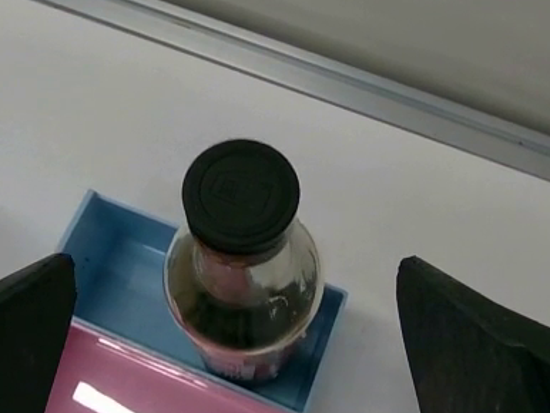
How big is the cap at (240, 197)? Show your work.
Real span: about 3.0 cm
Endpoints: (183, 197), (298, 197)
Span in pixels = 298 - 183 = 115 px
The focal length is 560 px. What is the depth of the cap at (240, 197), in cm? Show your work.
Depth = focal length * real span / span in pixels = 560 * 3.0 / 115 = 14.6 cm
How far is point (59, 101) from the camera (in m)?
0.448
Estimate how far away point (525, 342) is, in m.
0.087
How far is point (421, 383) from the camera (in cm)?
12.7
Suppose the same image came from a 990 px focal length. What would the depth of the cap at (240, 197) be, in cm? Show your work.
Depth = focal length * real span / span in pixels = 990 * 3.0 / 115 = 25.8 cm
